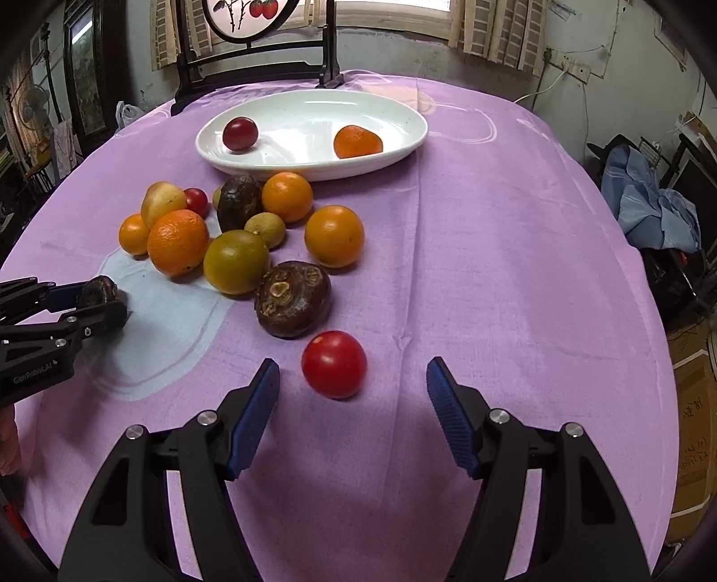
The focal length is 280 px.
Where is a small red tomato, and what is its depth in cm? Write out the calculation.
Location: (332, 360)
Edge pixels: (322, 394), (346, 333)
Apparent size = sqrt((346 - 322)^2 + (394 - 333)^2) = 66 px
True size ≈ 2.9 cm
Distance = focal length * true size / apparent size = 280 * 2.9 / 66 = 12.3 cm
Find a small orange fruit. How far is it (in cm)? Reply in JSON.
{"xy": [178, 241], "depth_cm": 14.1}
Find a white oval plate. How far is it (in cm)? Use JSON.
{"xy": [297, 124], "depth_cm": 29.8}
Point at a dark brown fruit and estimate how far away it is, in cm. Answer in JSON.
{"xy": [292, 300], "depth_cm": 13.2}
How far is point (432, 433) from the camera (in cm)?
11.2
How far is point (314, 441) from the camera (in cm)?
11.1
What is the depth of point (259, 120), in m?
0.301
